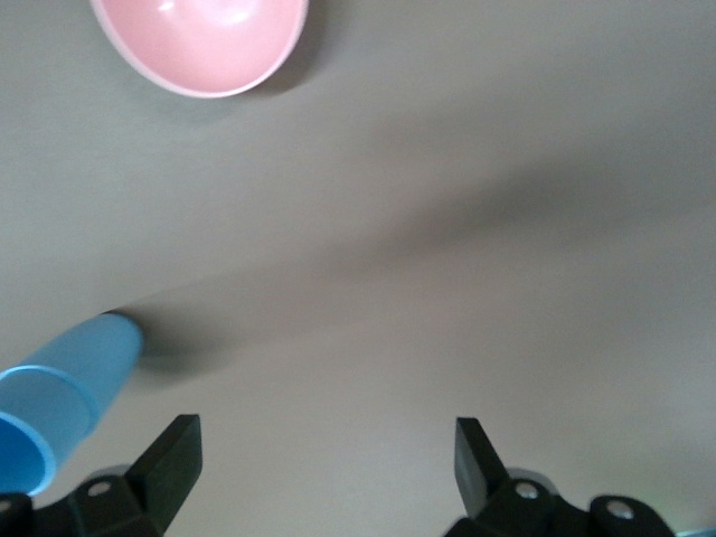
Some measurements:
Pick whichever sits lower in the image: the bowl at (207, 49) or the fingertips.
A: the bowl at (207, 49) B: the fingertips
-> B
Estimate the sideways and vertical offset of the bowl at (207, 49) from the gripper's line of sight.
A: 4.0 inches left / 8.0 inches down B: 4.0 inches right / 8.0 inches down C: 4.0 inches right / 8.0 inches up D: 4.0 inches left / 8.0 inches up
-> D
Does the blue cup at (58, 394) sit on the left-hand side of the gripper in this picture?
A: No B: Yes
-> B
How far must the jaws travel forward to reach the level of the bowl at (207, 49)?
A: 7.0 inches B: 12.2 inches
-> A
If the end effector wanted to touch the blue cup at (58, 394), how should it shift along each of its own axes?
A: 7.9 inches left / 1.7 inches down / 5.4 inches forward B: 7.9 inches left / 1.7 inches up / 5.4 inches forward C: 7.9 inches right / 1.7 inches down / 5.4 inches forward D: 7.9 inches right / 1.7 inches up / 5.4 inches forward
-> A
